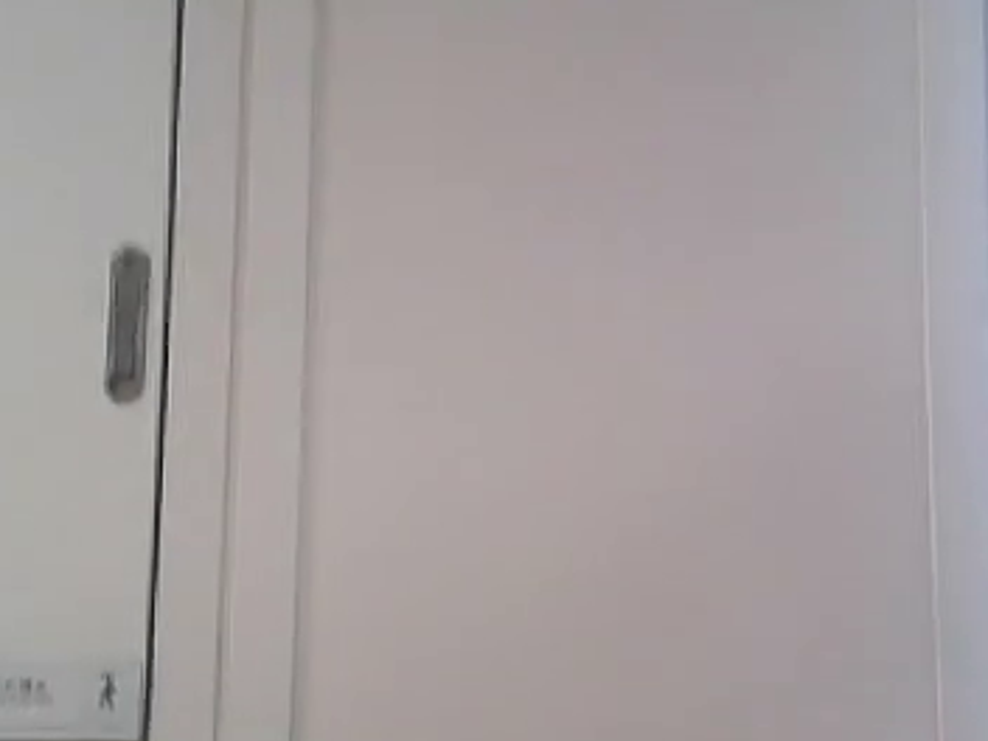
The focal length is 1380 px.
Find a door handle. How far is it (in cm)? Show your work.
Position in the image: (127, 326)
Endpoints: (122, 403), (132, 246)
Span in pixels = √((132 - 122)² + (403 - 246)²) = 157 px
Real span ≈ 11.4 cm
Distance = focal length × real span / span in pixels = 1380 × 11.4 / 157 = 100.2 cm
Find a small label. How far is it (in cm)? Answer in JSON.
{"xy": [46, 694], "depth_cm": 98.4}
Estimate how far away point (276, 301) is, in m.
1.035
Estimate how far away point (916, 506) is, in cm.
106.1
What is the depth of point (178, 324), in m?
1.023
